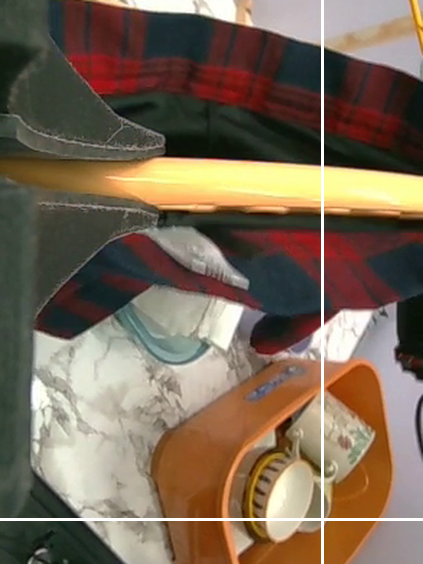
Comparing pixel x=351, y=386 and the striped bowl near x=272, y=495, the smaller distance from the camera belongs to the striped bowl near x=272, y=495.
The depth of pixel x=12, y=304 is 3.3 cm.
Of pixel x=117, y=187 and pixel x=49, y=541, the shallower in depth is pixel x=117, y=187.
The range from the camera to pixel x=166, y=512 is 81.9 cm.
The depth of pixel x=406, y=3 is 78.4 cm.
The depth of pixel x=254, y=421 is 79.3 cm.
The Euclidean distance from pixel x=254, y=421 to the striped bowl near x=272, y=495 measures 10.8 cm.
